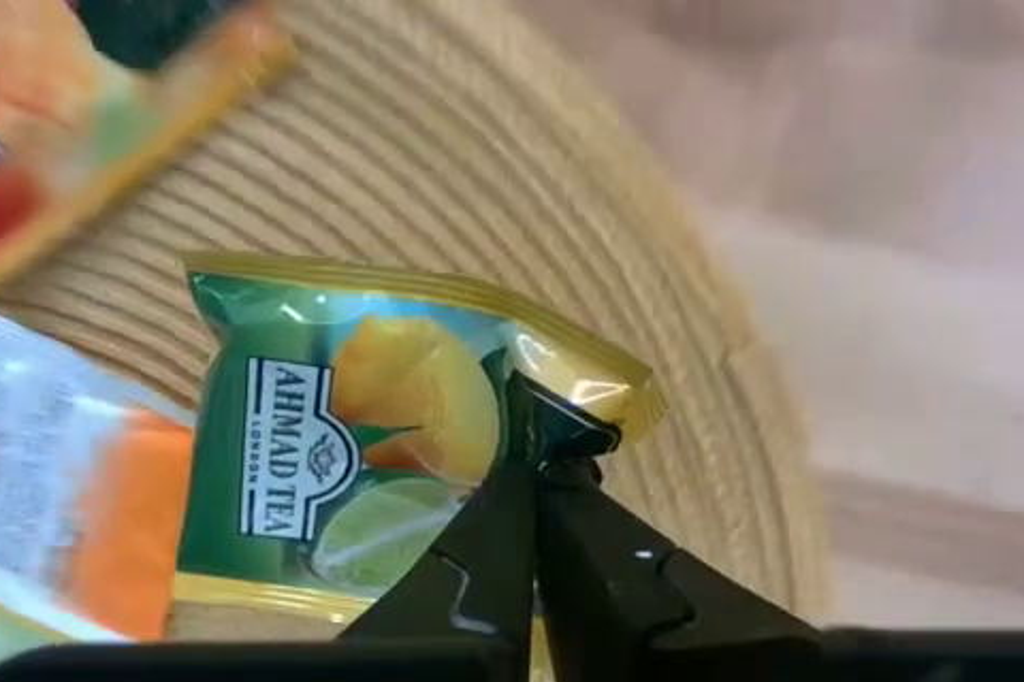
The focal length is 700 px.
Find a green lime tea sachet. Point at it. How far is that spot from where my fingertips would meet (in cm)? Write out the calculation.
Where the fingertips would meet: at (547, 499), depth: about 10.9 cm
Green lime tea sachet: at (400, 376), depth: about 11.3 cm
Forward = object depth - fingertip depth = 11.3 - 10.9 = 0.4 cm
Right of the fingertips: about -2.3 cm
Down from the fingertips: about -1.9 cm
Total distance = sqrt(forward^2 + right^2 + down^2) = sqrt(0.4^2 + (-2.3)^2 + (-1.9)^2) = 3.0 cm
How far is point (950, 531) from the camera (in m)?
0.146
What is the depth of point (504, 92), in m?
0.124
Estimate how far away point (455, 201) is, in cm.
12.9
